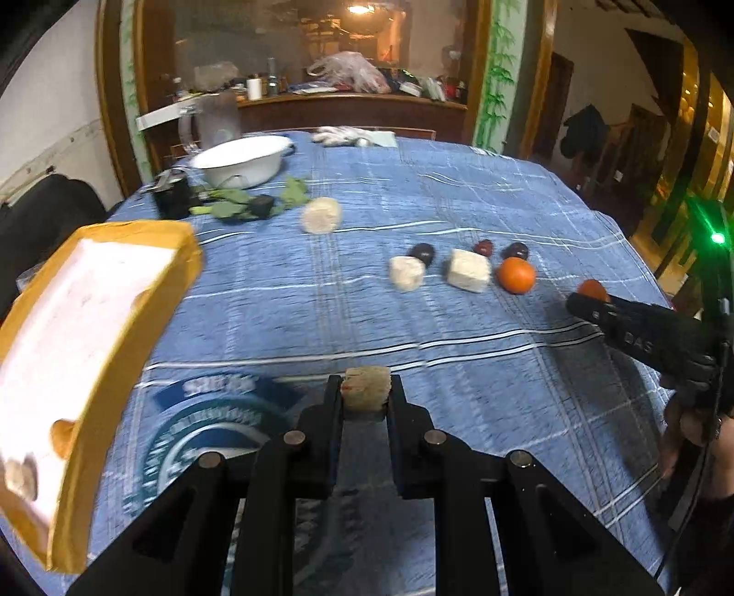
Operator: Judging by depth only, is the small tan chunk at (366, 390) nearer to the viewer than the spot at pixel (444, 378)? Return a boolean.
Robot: True
